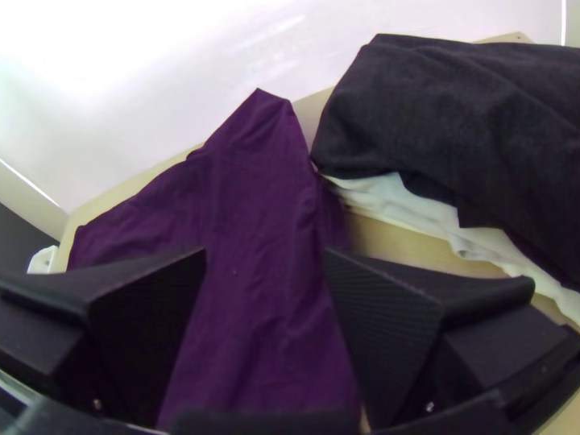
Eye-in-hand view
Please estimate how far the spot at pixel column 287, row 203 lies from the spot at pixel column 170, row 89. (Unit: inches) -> 16.4 in
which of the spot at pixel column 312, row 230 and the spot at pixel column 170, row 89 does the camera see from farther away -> The spot at pixel column 170, row 89
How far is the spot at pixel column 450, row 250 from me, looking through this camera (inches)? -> 8.5 in
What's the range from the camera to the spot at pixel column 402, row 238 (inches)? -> 9.6 in
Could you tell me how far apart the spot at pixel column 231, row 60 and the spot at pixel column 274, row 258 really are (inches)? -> 15.7 in
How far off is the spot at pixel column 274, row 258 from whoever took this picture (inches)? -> 10.9 in
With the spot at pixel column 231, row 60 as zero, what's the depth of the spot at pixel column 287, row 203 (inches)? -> -6.7 in
